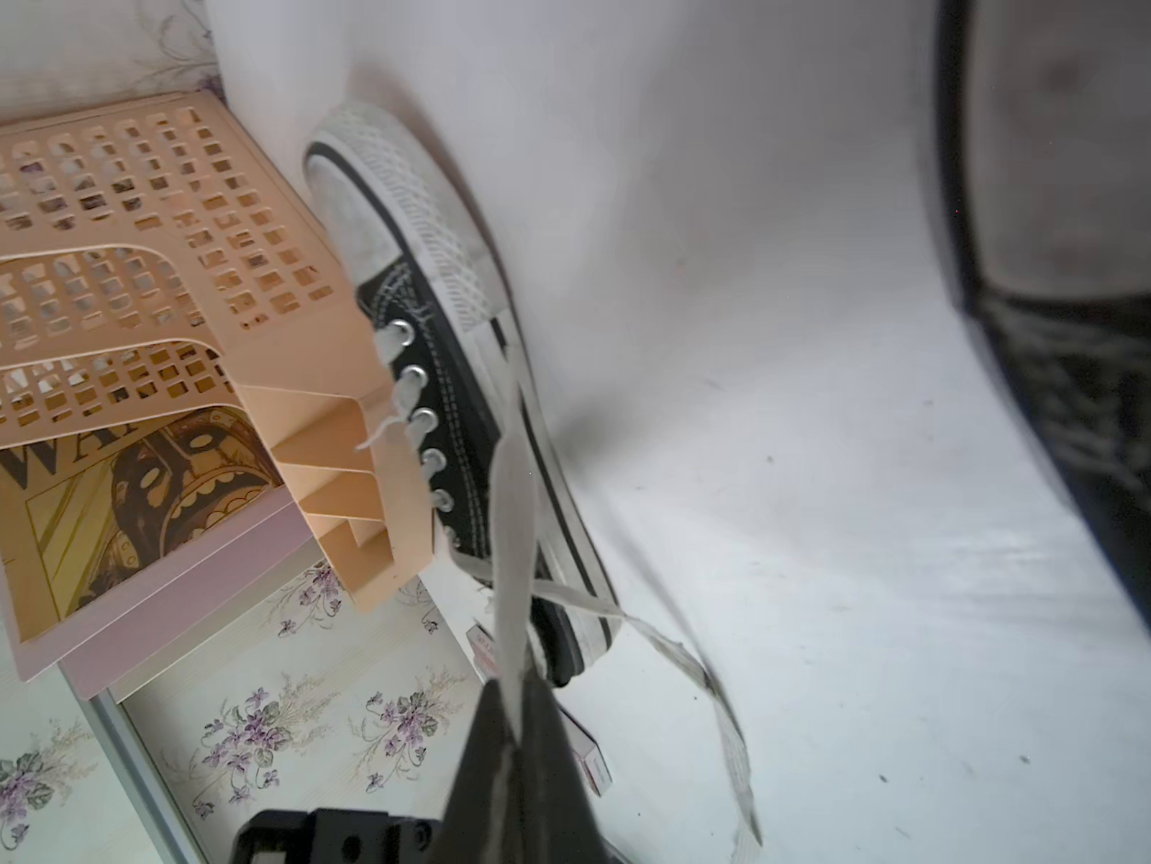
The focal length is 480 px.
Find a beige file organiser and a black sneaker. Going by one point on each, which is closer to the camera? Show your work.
Beige file organiser: pixel (144, 178), depth ≈ 32.5 cm
Black sneaker: pixel (418, 262), depth ≈ 16.4 cm
Depths: 16.4 < 32.5
Closer to the camera: black sneaker
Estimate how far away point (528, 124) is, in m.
0.136
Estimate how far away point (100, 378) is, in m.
0.429
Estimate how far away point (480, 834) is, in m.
0.060
